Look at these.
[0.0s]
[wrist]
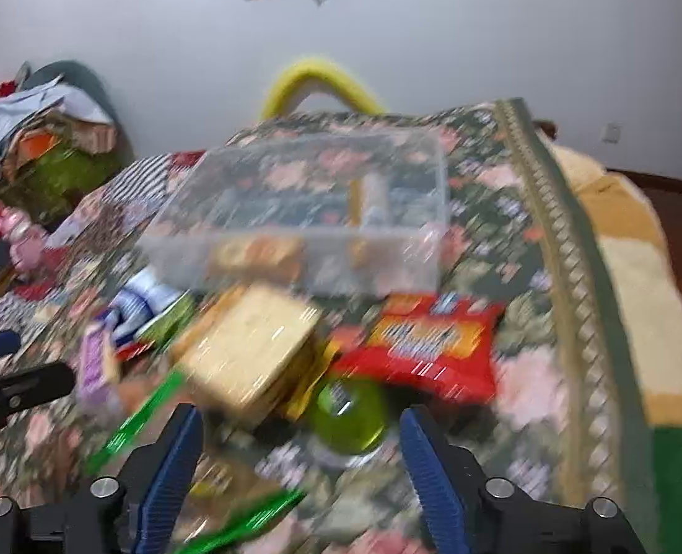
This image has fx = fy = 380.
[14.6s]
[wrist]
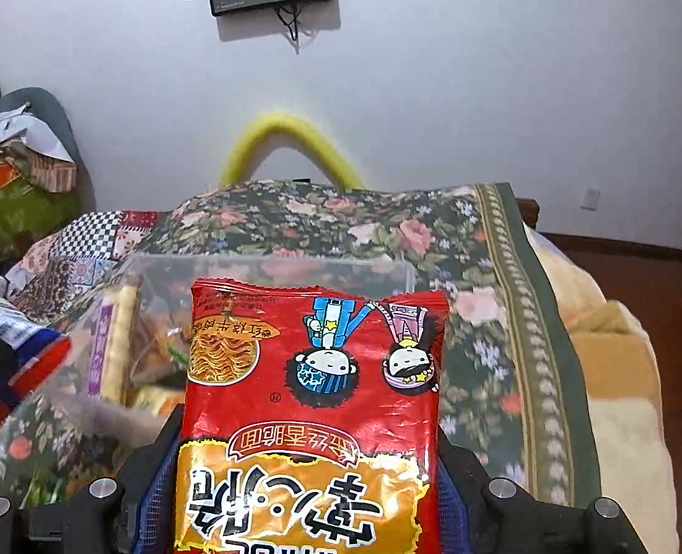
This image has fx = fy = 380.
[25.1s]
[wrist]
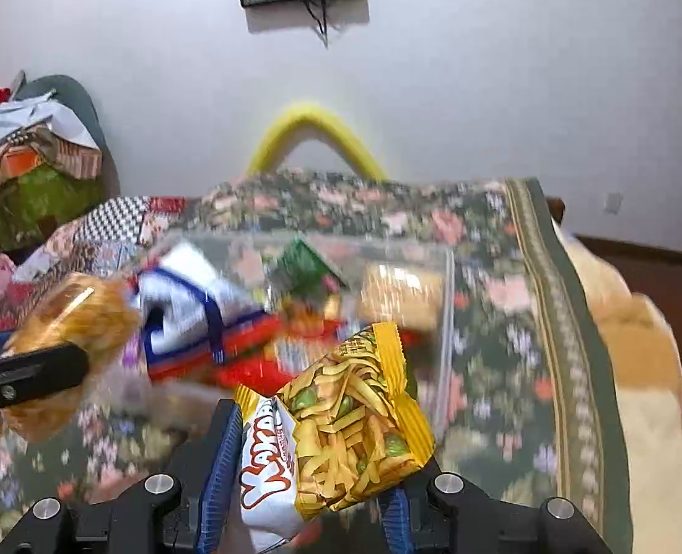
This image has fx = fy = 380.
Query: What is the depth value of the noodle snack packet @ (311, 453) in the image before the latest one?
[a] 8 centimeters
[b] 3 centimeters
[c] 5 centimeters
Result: [a]
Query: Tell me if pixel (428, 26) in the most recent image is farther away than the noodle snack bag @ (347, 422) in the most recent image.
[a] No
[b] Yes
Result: [b]
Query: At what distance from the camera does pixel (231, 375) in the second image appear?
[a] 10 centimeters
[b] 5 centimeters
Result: [a]
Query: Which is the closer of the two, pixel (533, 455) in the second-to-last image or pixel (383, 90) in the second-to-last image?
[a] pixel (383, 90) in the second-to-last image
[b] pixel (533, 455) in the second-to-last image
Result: [b]
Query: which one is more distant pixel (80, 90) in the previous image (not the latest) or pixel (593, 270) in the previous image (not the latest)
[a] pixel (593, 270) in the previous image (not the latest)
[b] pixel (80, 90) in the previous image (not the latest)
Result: [a]
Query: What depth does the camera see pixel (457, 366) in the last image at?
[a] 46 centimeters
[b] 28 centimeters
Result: [b]
